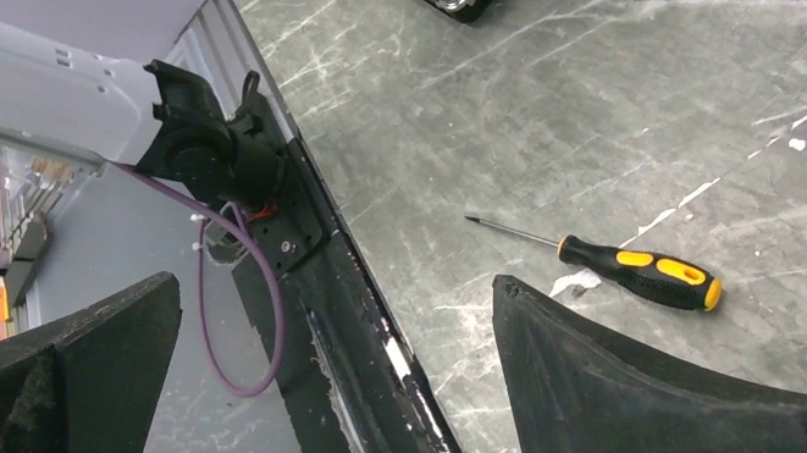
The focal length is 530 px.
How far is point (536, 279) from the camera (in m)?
0.34
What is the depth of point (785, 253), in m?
0.27
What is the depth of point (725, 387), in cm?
7.0
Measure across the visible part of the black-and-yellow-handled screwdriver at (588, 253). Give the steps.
True span: about 15.4 cm
Endpoints: (474, 216), (719, 297)
Span in pixels = sqrt((719 - 474)^2 + (297 - 216)^2) = 258 px
